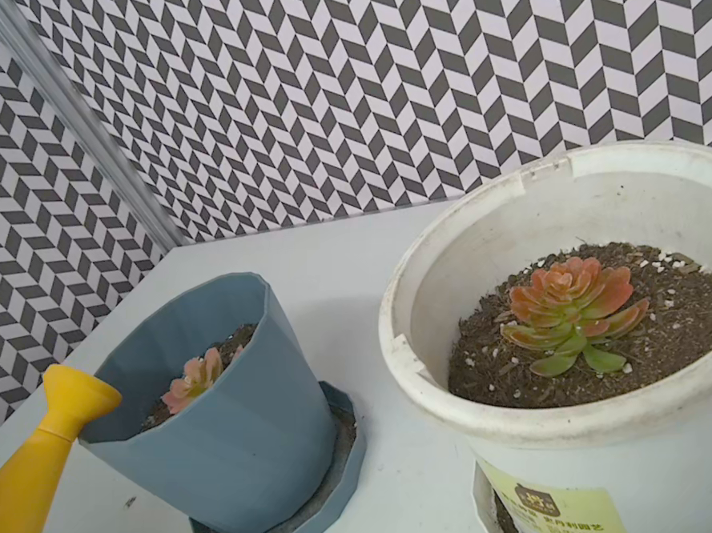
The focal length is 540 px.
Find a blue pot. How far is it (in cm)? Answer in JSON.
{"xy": [235, 458], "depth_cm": 29.9}
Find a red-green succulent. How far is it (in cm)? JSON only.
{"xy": [572, 315], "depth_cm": 24.0}
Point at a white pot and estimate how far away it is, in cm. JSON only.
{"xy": [641, 465], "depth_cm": 18.0}
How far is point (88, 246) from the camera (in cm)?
82.9
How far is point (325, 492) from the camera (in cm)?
35.4
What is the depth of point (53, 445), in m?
0.302
